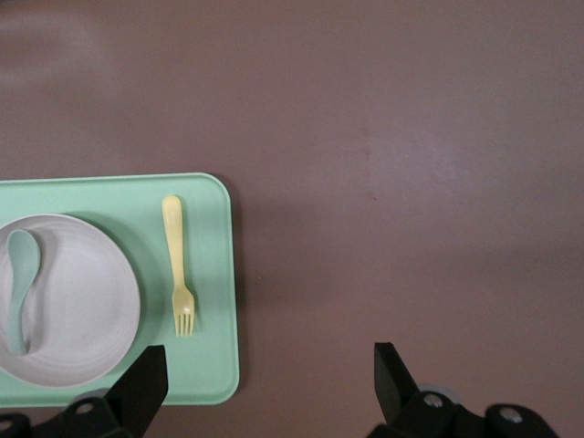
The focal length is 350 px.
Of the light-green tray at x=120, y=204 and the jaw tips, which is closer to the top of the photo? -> The light-green tray at x=120, y=204 is closer to the top edge than the jaw tips.
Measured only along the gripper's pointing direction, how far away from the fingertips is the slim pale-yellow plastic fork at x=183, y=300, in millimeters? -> Around 235 millimeters to go.
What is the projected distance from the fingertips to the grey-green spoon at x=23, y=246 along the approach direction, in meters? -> Roughly 0.230 meters.
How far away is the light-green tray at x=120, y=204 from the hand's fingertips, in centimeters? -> My estimate: 31.3 centimeters.
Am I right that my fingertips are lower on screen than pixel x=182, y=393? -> No.
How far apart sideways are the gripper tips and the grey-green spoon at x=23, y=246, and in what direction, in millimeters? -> Roughly 289 millimeters to the left.
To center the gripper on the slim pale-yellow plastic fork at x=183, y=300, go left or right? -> Left for the slim pale-yellow plastic fork at x=183, y=300.
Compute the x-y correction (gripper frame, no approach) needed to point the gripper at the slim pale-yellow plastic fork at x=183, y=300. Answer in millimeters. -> The gripper should go 113 millimeters to the left and 59 millimeters down.
